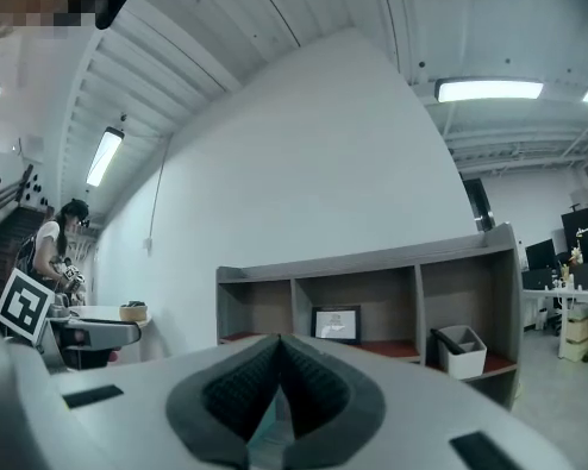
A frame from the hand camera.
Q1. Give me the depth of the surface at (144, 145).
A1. Approximately 1.546 m.

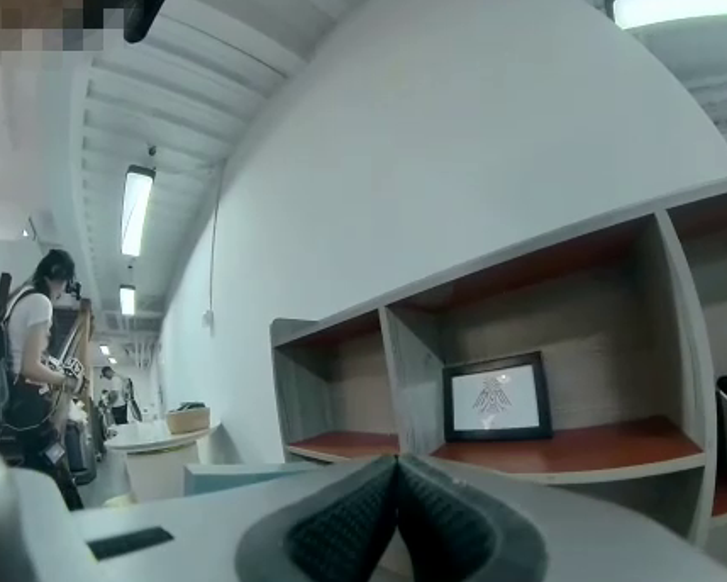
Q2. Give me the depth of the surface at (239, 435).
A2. Approximately 0.971 m.

